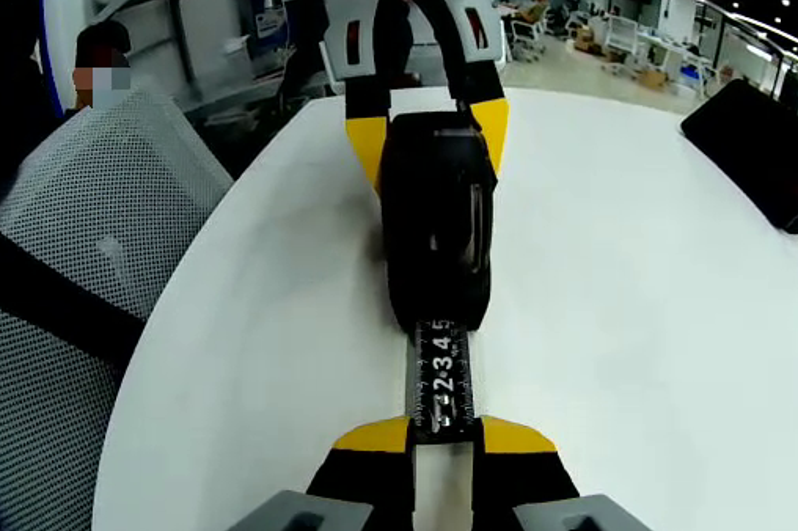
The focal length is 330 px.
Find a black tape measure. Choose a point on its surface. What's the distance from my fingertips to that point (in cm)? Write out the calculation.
Where the fingertips would meet: at (456, 404), depth ~ 12.5 cm
Black tape measure: at (443, 388), depth ~ 12.5 cm
Forward = object depth - fingertip depth = 12.5 - 12.5 = 0.0 cm
Right of the fingertips ~ -0.5 cm
Down from the fingertips ~ -0.8 cm
Total distance = sqrt(forward**2 + right**2 + down**2) = sqrt(0.0**2 + (-0.5)**2 + (-0.8)**2) = 0.9 cm
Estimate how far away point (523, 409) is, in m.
0.13
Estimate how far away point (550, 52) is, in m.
3.75
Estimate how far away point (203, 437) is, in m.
0.11
